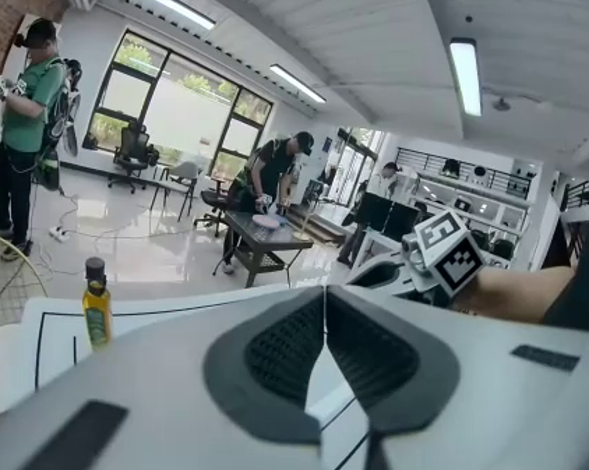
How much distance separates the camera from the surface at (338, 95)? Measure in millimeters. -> 2925 millimeters
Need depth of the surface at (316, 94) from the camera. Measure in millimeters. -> 2938 millimeters
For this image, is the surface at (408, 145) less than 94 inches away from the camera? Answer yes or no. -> no
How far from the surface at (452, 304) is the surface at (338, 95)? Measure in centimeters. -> 363.3 centimeters
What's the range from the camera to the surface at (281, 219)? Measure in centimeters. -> 204.0 centimeters
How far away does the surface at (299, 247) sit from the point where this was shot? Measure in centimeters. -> 176.5 centimeters
